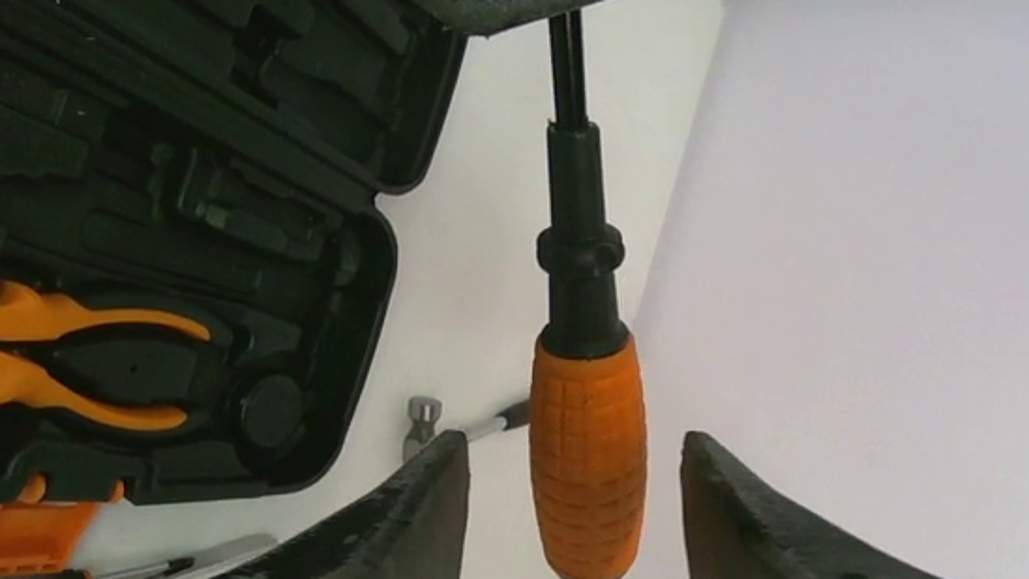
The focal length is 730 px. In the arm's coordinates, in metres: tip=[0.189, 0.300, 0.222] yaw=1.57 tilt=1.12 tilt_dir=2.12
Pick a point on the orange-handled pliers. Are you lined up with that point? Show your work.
Orange-handled pliers: at (17, 315)
Spot straight below the gripper: (573, 445)
Gap right in the image ~ -0.010 m
Gap up in the image ~ -0.004 m
Image right, in the arm's axes = (cos(yaw), sin(yaw)) = (cos(1.57), sin(1.57)) = (0.001, 1.000)
Image up, in the arm's axes = (-sin(yaw), cos(yaw)) = (-1.000, 0.001)
Move = gap right * image right + gap up * image up = -0.010 * (0.001, 1.000) + (-0.004) * (-1.000, 0.001) = (0.004, -0.010) m
Goal = tip + move = (0.189, 0.300) + (0.004, -0.010) = (0.193, 0.290) m
Length of the move = sqrt(0.004**2 + (-0.010)**2) = 0.011 m
Lined up (within 0.02 m)? 0.011 < 0.02, so yes
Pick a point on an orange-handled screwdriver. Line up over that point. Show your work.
Orange-handled screwdriver: at (587, 430)
Spot straight below the gripper: (573, 445)
Gap right in the image ~ -0.002 m
Gap up in the image ~ 0.005 m
Image right, in the arm's axes = (cos(yaw), sin(yaw)) = (cos(1.57), sin(1.57)) = (0.001, 1.000)
Image up, in the arm's axes = (-sin(yaw), cos(yaw)) = (-1.000, 0.001)
Move = gap right * image right + gap up * image up = -0.002 * (0.001, 1.000) + 0.005 * (-1.000, 0.001) = (-0.005, -0.002) m
Goal = tip + move = (0.189, 0.300) + (-0.005, -0.002) = (0.184, 0.298) m
Length of the move = sqrt((-0.005)**2 + (-0.002)**2) = 0.005 m
Lined up already (within 0.02 m)? 0.005 < 0.02, so yes
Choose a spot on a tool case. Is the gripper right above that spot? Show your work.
Tool case: at (208, 87)
Spot straight below the gripper: (573, 445)
Gap right in the image ~ 0.070 m (as if seen from straight overhead; perspective puts the point's pixel left of the landing spot)
Gap up in the image ~ 0.061 m
Image right, in the arm's axes = (cos(yaw), sin(yaw)) = (cos(1.57), sin(1.57)) = (0.001, 1.000)
Image up, in the arm's axes = (-sin(yaw), cos(yaw)) = (-1.000, 0.001)
Move = gap right * image right + gap up * image up = 0.070 * (0.001, 1.000) + 0.061 * (-1.000, 0.001) = (-0.061, 0.070) m
Goal = tip + move = (0.189, 0.300) + (-0.061, 0.070) = (0.128, 0.370) m
Length of the move = sqrt((-0.061)**2 + 0.070**2) = 0.093 m
Lined up (within 0.02 m)? 0.093 >= 0.02, so no
